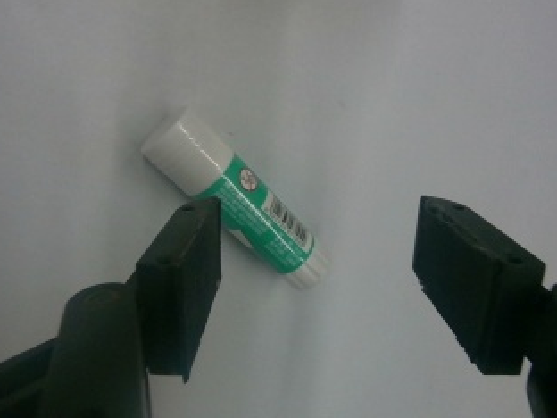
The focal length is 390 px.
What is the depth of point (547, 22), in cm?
28.8
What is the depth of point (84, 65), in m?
0.141
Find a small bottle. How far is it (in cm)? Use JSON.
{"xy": [184, 149], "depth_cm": 14.1}
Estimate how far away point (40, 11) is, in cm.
13.2
